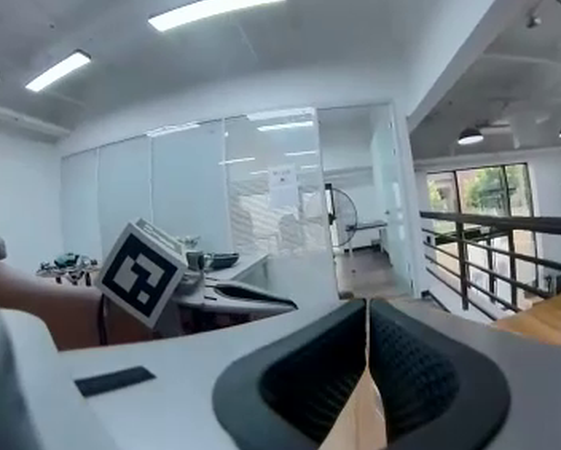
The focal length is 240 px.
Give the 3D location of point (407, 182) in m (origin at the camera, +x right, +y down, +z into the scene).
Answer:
(1.350, -0.444, 2.328)

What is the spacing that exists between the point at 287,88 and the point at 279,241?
1.78 m

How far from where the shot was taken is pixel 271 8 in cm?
225.8

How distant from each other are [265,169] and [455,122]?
4.38m

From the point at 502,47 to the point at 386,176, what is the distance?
2.98 meters

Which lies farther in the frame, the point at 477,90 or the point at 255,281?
the point at 477,90

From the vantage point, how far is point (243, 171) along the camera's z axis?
2845 mm

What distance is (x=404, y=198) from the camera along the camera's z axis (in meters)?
2.36

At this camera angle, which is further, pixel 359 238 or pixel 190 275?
pixel 359 238

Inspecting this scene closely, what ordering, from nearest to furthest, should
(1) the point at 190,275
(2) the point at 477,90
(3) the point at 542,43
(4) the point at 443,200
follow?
(1) the point at 190,275, (3) the point at 542,43, (2) the point at 477,90, (4) the point at 443,200

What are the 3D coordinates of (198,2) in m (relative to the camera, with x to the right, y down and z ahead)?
(-0.788, -1.623, 1.486)

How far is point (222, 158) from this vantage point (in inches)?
114.24

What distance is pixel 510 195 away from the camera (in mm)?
4330

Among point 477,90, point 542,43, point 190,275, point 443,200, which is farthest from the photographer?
point 443,200

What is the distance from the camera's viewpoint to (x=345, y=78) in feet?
8.06

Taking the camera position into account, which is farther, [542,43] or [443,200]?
[443,200]

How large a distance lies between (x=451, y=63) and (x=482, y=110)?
14.083 feet

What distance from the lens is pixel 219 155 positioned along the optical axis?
9.551 feet

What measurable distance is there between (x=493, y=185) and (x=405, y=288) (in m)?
4.53

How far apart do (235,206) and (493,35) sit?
9.429ft

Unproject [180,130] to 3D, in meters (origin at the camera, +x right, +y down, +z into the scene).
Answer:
(-1.312, -1.134, 3.029)

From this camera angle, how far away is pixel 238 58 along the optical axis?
2773 millimetres

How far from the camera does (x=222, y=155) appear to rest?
2900 mm
